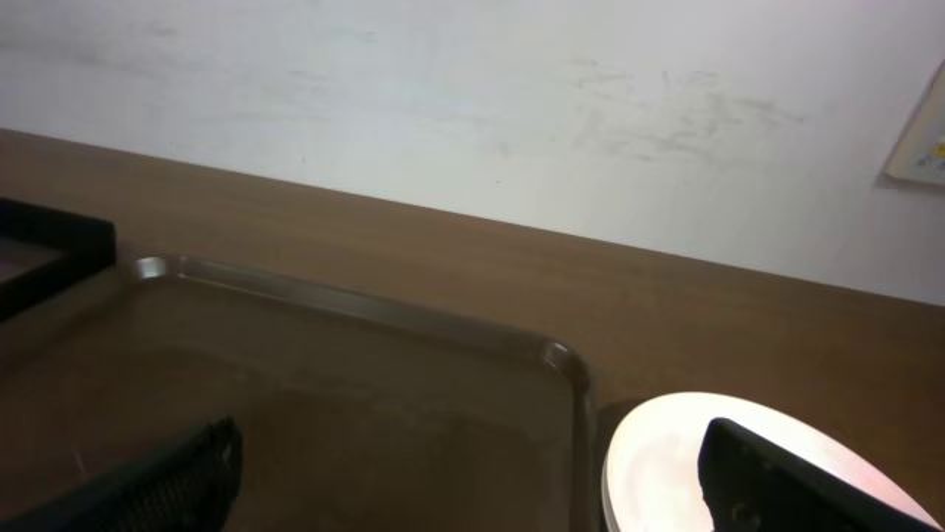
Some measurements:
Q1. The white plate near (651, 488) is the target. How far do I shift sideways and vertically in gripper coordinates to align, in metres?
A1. Right 0.108 metres and down 0.166 metres

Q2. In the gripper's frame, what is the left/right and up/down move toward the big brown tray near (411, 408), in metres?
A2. Left 0.040 metres and down 0.153 metres

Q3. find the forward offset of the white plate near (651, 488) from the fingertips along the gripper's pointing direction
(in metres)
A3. Approximately 0.130 metres

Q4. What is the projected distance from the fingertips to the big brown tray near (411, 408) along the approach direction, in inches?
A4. Approximately 7.2 inches

